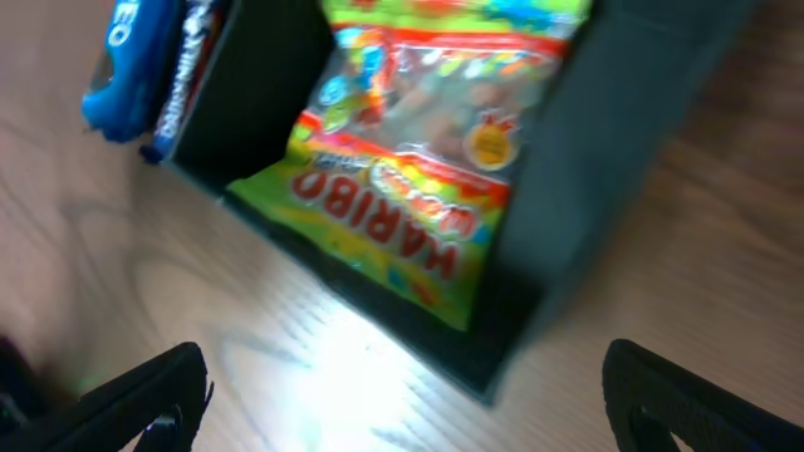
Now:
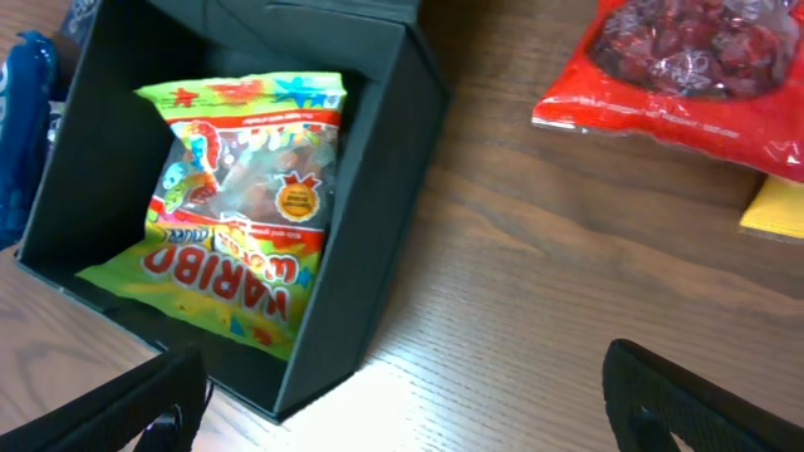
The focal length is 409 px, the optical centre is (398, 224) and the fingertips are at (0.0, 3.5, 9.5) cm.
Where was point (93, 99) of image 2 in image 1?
out of view
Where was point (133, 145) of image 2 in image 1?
[294, 47]
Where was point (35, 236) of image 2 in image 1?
[190, 136]
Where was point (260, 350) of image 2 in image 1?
[426, 311]
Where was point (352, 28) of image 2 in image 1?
out of view
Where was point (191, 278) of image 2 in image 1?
[342, 211]
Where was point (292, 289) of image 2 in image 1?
[466, 247]
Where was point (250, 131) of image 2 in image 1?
[441, 51]
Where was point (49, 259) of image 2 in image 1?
[200, 165]
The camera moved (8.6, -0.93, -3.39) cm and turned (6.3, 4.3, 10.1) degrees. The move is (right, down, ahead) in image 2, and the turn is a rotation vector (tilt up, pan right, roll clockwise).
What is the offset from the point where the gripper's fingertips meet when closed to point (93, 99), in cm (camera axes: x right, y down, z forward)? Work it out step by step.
Match in image 1: out of view, so can't triangulate
Depth by eye: about 24.3 cm
Right of the camera: about -18.3 cm
Down from the camera: about -7.5 cm
From the fingertips = (right, down, depth) - fingertips = (-18.3, -7.5, 24.3) - (0.0, 3.5, 9.5) = (-18.3, -11.0, 14.8) cm
Between the fingers? no
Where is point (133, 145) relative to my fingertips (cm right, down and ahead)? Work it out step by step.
Match in image 1: (294, 47)
Lens distortion: small
Without the rotation = (294, 47) rotated by (-6.3, -4.3, -10.1) degrees = (240, 117)
Parallax in x = 240 - 133 = 107 px
Pixels from centre = 240 - 398 = -158 px
Depth = (focal length * move right - pixels from centre * move ahead) / parallax = (409 * 8.6 - (-158) * (-3.39)) / 107 = (3517.4 - 535.62) / 107 = 2981.78 / 107 = 27.9 cm
Right of the camera: about -18.3 cm
Down from the camera: about -5.5 cm
From the fingertips = (right, down, depth) - fingertips = (-18.3, -5.5, 27.9) - (0.0, 3.5, 9.5) = (-18.3, -9.0, 18.4) cm
Between the fingers? no
